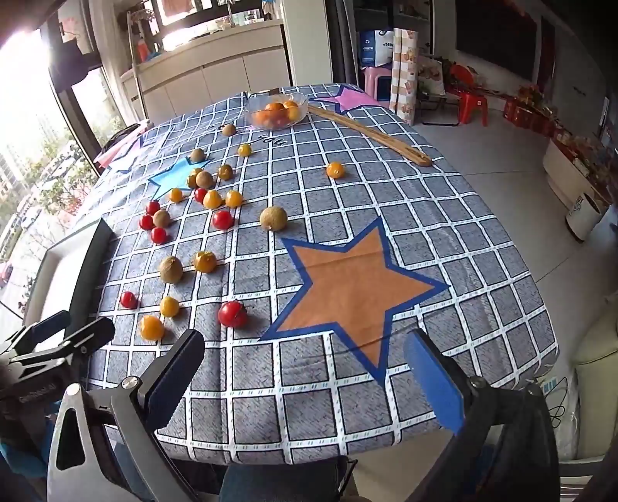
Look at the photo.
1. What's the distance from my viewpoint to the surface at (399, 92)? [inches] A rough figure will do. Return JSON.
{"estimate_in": 50}
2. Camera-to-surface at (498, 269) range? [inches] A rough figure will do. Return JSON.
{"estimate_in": 8}
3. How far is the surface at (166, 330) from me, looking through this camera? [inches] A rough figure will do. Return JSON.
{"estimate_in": 8}
